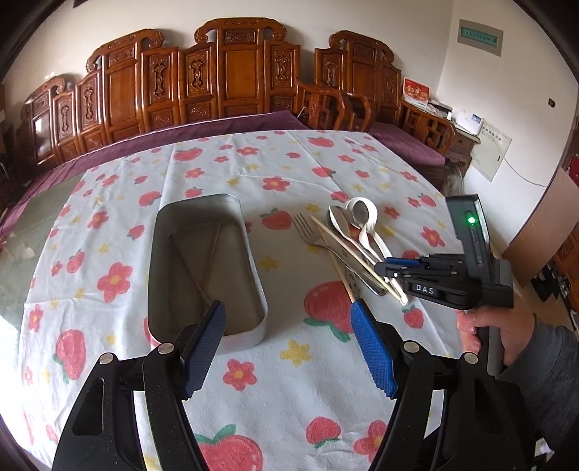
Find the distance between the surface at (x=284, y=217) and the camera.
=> About 370 mm.
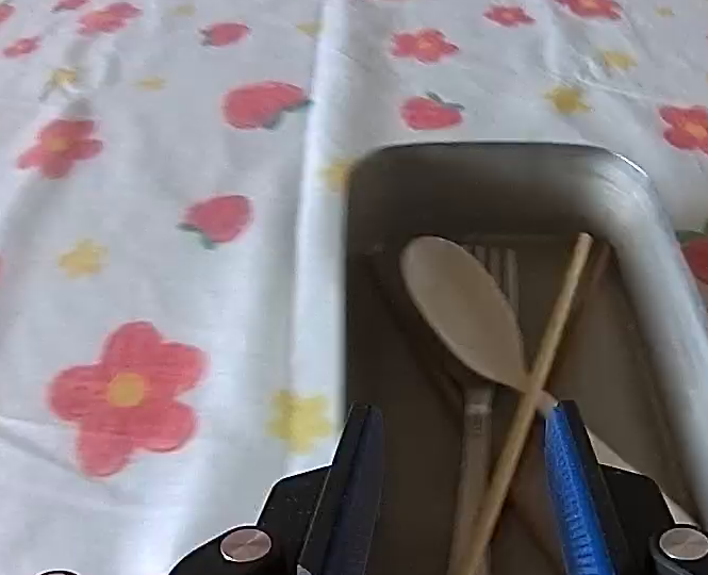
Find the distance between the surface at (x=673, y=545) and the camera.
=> About 72 mm.
